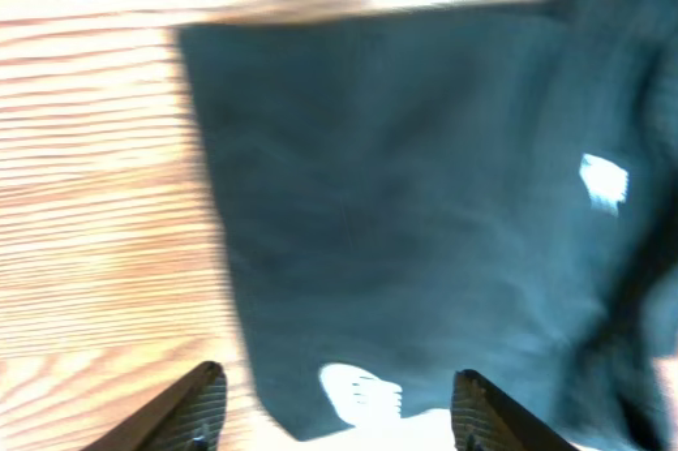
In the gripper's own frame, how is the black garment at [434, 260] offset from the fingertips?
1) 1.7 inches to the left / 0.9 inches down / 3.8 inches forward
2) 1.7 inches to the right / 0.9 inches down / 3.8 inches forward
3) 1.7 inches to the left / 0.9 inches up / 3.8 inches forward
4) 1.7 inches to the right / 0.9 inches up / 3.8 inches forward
2)
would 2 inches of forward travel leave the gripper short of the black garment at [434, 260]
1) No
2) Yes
2)
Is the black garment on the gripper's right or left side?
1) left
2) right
2)
